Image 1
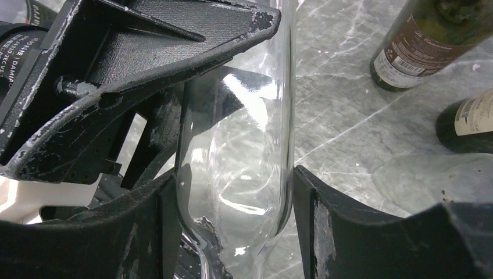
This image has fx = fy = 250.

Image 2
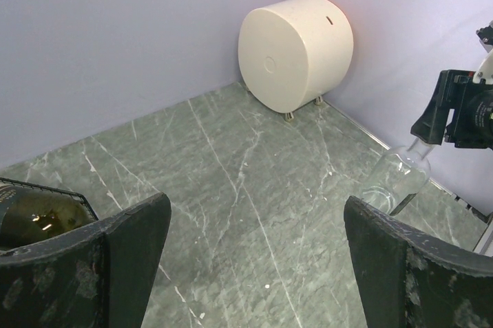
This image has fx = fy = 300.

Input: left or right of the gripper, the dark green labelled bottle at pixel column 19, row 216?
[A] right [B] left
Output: [B] left
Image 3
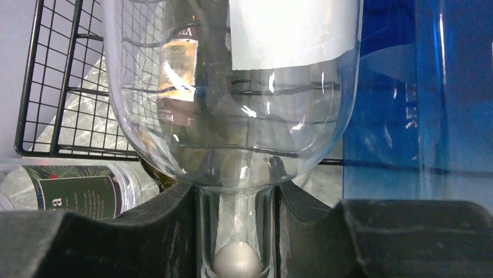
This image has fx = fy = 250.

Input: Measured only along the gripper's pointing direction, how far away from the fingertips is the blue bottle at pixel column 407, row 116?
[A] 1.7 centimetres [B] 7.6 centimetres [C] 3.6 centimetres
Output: [B] 7.6 centimetres
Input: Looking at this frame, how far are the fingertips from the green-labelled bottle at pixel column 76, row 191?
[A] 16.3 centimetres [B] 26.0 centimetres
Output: [A] 16.3 centimetres
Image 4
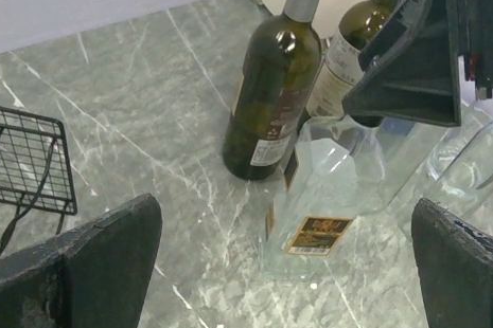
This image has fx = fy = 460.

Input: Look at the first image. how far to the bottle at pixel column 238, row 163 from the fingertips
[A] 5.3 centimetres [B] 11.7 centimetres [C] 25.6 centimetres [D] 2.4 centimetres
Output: [D] 2.4 centimetres
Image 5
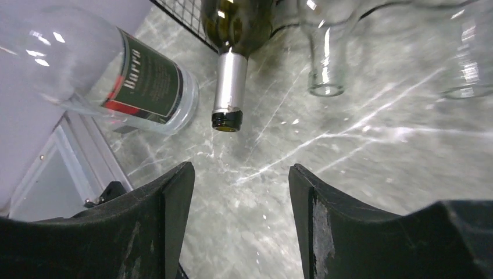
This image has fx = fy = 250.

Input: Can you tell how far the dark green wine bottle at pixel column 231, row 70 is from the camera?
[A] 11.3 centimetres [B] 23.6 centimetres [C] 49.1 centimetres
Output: [B] 23.6 centimetres
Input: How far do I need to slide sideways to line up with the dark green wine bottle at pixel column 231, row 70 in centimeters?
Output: 1.3 centimetres to the left.
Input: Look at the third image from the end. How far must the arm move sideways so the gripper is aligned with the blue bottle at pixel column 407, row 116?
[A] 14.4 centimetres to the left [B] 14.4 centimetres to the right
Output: [B] 14.4 centimetres to the right
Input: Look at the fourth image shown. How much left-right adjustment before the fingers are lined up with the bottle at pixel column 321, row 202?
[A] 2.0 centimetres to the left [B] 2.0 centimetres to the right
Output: [B] 2.0 centimetres to the right
